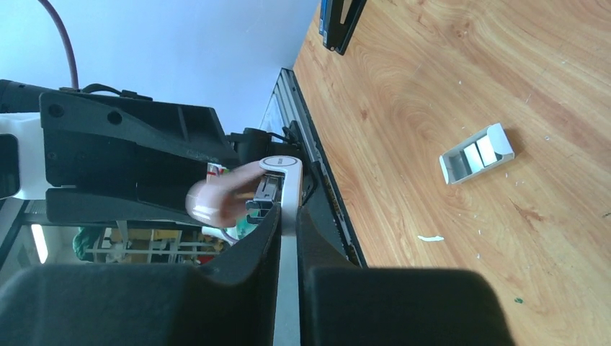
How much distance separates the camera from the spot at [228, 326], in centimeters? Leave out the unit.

4.8

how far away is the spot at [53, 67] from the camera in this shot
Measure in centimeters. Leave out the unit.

68.2

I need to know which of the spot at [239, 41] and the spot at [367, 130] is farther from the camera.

spot at [239, 41]

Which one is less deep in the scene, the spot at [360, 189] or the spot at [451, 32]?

spot at [451, 32]

